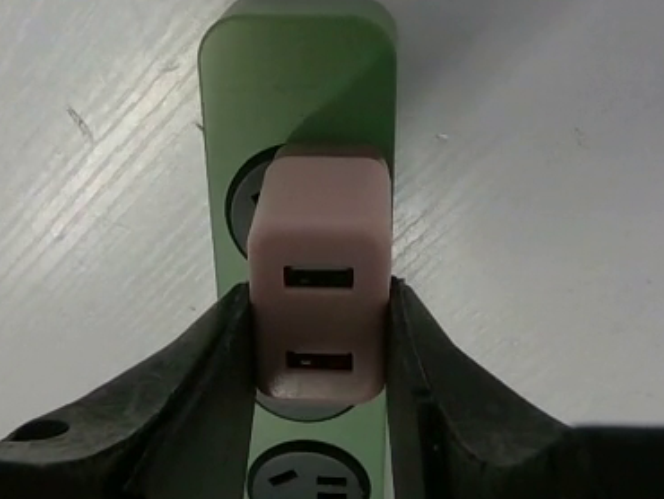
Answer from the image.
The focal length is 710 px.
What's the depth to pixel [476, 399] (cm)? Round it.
It's about 9 cm away.
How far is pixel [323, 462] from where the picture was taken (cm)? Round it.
21 cm.
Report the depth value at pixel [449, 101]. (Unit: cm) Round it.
Estimated at 19 cm.
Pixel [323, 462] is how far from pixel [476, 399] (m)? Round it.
About 0.13 m apart.
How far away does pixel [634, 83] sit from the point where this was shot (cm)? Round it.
Maybe 18 cm.
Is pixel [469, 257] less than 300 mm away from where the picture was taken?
yep
